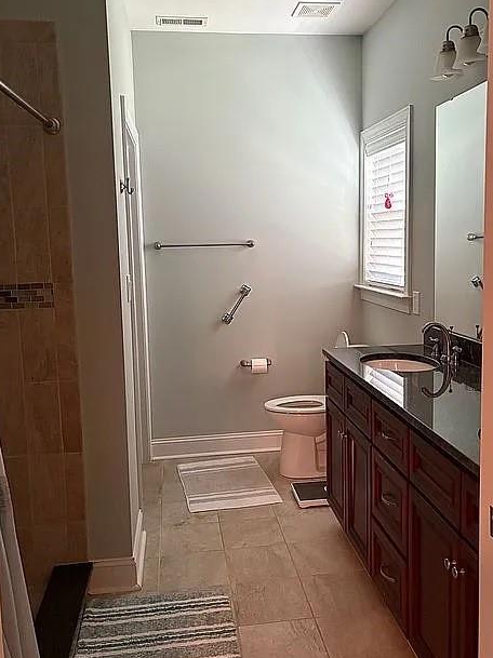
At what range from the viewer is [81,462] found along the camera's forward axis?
9.72 feet

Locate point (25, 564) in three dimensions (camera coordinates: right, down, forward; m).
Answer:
(-0.93, 0.99, 3.01)

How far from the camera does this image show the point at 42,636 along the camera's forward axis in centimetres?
251

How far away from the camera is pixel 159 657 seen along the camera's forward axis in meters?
2.51

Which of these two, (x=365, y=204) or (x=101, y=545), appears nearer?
(x=101, y=545)

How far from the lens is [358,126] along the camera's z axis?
4.56 meters

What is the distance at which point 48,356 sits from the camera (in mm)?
2906

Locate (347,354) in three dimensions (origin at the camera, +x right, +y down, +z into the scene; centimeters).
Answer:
(48, 12, 330)

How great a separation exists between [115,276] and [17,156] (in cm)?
60

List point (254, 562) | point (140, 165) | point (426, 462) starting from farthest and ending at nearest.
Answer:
point (140, 165), point (254, 562), point (426, 462)

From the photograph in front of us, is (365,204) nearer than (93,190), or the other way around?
(93,190)

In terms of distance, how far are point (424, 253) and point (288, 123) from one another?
1498mm

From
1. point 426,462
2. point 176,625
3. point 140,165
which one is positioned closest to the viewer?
point 426,462

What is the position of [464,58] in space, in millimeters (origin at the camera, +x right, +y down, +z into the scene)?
(855, -1061, 2694)

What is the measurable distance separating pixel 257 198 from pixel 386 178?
34.5 inches

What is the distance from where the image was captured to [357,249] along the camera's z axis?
4.67 meters

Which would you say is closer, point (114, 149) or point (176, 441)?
point (114, 149)

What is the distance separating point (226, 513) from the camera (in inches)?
148

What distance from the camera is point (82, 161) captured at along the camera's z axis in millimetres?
2794

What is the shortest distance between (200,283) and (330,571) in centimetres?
210

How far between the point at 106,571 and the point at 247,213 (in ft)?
7.94

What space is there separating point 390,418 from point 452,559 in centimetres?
61

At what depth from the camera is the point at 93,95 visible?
276cm
